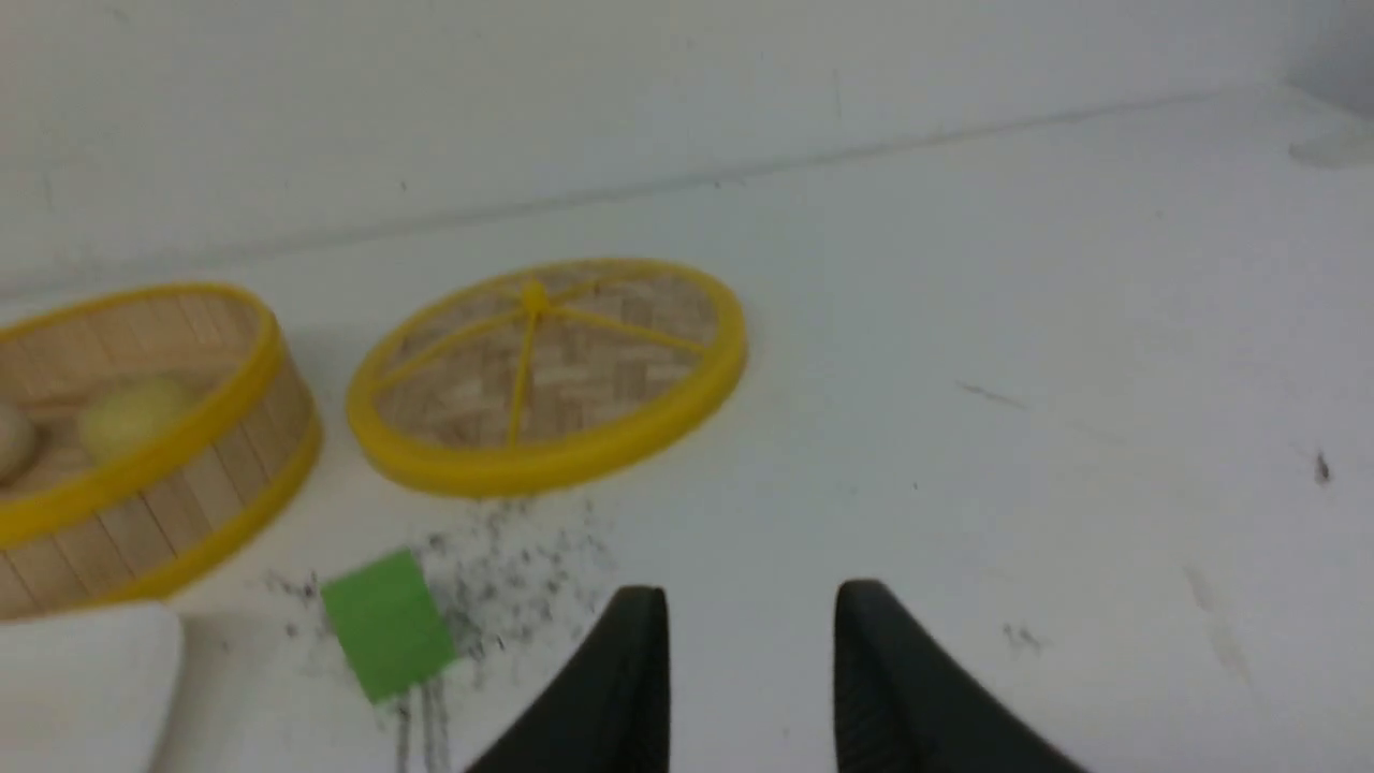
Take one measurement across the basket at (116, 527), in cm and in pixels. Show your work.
Physical span: about 14.4 cm
Edges: (36, 459), (317, 417)
Apparent span = sqrt((317 - 36)^2 + (459 - 417)^2) = 284 px
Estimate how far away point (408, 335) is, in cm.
57.2
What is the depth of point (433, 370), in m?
0.520
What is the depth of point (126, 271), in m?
0.788
